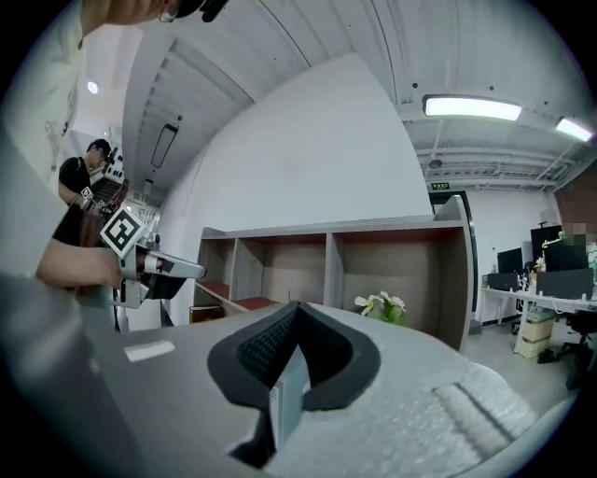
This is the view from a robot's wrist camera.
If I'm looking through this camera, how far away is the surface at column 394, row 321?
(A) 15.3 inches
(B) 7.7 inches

(B) 7.7 inches

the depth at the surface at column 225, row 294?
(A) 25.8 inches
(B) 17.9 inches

(B) 17.9 inches

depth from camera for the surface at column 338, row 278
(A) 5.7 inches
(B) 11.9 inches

(B) 11.9 inches

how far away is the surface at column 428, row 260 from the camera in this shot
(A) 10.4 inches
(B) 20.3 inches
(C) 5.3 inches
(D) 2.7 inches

(A) 10.4 inches

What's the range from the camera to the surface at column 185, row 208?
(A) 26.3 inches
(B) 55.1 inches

(B) 55.1 inches

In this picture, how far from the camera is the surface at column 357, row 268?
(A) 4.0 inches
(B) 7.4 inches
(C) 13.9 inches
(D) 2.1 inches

(C) 13.9 inches

